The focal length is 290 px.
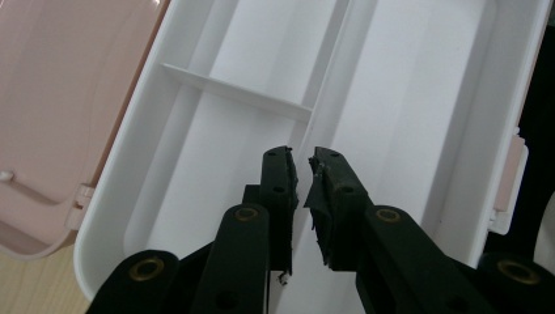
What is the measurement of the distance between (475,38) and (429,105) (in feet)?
0.14

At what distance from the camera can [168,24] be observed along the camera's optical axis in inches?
5.20

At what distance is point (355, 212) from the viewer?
0.08m

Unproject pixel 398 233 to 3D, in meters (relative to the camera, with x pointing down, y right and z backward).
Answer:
(0.018, 0.028, -0.065)

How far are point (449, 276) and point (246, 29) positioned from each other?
0.15m

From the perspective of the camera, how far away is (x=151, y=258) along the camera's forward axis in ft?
0.20

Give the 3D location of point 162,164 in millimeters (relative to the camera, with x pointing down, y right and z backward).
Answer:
(4, -61, -151)

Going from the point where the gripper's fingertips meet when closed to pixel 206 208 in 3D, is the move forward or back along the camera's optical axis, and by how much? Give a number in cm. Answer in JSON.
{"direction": "forward", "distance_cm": 3.5}

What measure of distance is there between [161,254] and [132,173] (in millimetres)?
90

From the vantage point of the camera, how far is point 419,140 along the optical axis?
0.14 m

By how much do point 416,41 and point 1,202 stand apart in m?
0.25

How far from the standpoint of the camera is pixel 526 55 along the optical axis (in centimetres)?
12.0

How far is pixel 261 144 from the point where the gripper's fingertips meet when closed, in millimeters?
43

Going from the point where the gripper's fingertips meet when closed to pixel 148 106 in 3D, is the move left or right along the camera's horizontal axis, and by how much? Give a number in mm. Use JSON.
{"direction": "left", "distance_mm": 71}

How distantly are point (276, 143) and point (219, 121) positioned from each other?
0.03 m

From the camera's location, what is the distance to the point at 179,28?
140 millimetres

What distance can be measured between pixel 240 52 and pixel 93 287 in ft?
0.43

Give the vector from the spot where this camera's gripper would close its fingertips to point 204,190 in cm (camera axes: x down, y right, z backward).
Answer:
(1.0, -4.8, -3.6)

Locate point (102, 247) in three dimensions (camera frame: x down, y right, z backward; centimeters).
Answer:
(4.2, -8.1, -13.1)

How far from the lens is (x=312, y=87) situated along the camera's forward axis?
0.491 ft

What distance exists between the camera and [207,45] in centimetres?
15.8

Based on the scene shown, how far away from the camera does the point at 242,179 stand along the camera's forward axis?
148 millimetres
